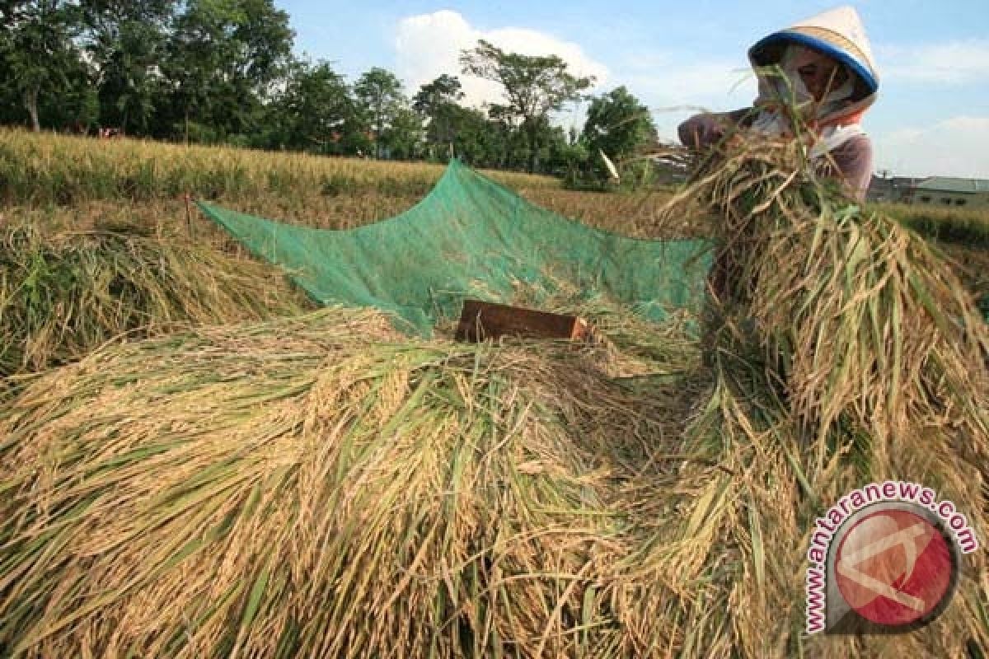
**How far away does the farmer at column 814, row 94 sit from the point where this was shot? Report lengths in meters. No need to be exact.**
2.3

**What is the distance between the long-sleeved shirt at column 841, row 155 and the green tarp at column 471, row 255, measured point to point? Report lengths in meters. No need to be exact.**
3.0

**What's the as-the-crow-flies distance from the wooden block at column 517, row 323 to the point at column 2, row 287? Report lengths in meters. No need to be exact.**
1.8

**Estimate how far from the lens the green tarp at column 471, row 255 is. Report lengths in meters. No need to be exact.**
5.0

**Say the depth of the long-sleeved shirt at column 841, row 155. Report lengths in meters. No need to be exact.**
2.3

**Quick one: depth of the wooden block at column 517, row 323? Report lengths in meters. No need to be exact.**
2.9

